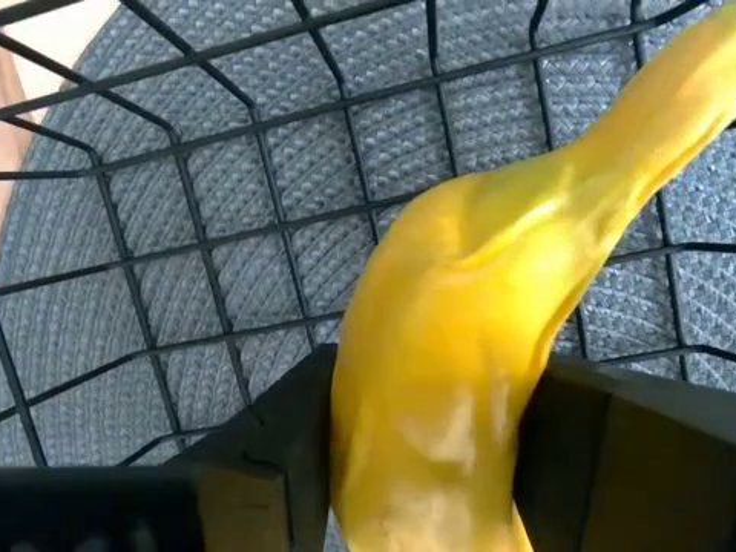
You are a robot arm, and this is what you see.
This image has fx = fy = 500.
**Question:** how far is it the surface at (x=707, y=149) to the yellow banana @ (x=477, y=308)
Answer in inches.
**Answer:** 4.1

**Question:** What distance separates the yellow banana @ (x=477, y=308) from the camera? Answer in inches.
**Answer:** 2.8

**Question:** Distance of the surface at (x=609, y=164) from the lens? Answer in inches.
**Answer:** 2.9

**Question:** How far is the surface at (x=520, y=296) from where the picture was taken? Answer in inches.
**Answer:** 2.9

**Question:** How far does the surface at (x=561, y=241) lie from the point of view of this shot? Answer in inches.
**Answer:** 2.9

**Question:** Tell me how far into the scene the surface at (x=377, y=238) sits, measured from the camera. Answer in inches.
**Answer:** 5.7

**Question:** If you measured from the camera, would the surface at (x=151, y=497) or the surface at (x=503, y=141) be closer?
**Answer:** surface at (x=151, y=497)

**Question:** distance camera the surface at (x=707, y=149)
Answer in inches.
**Answer:** 5.2

